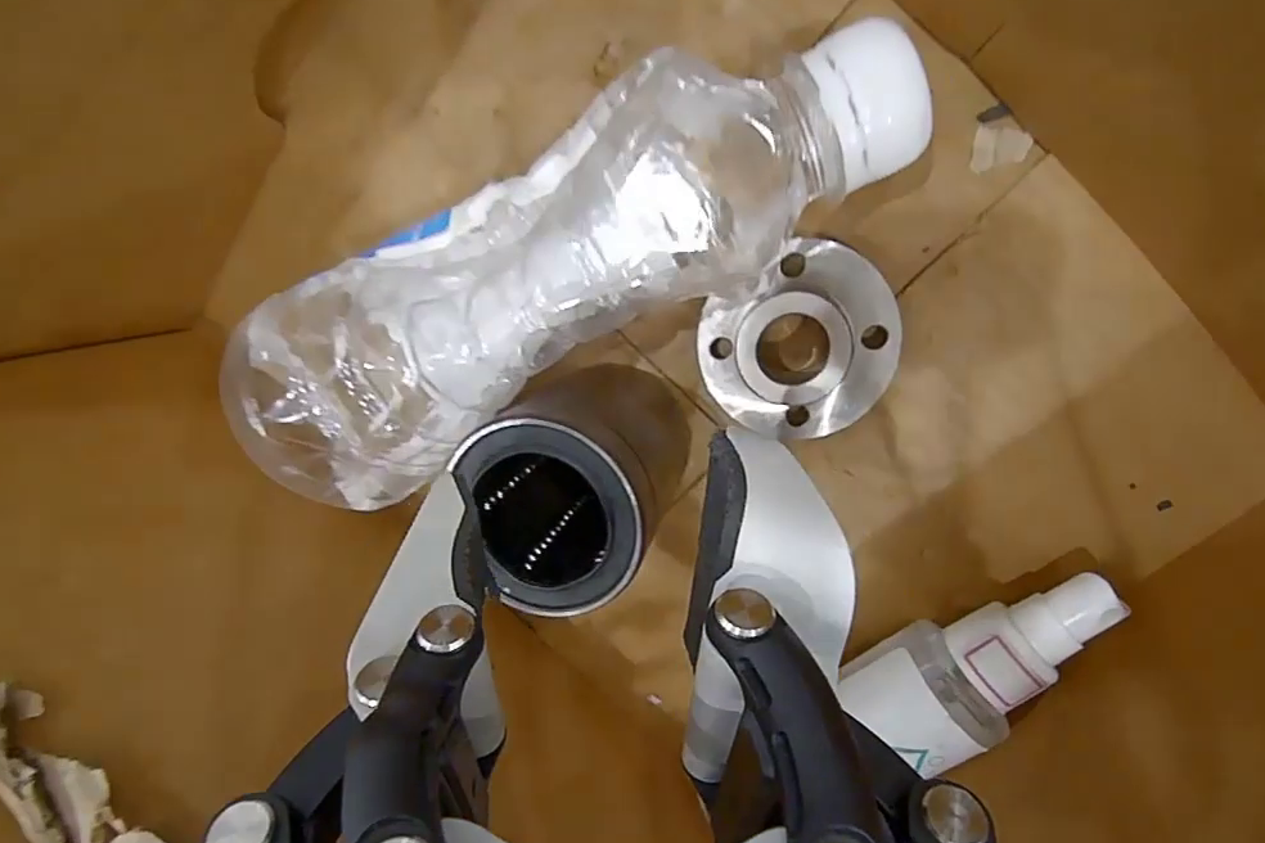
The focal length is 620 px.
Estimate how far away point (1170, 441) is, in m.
0.176
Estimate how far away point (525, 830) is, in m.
0.193
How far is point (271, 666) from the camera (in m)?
0.174
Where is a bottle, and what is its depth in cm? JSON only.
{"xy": [937, 694], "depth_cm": 17.8}
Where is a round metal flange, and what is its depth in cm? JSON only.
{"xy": [795, 359], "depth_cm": 19.2}
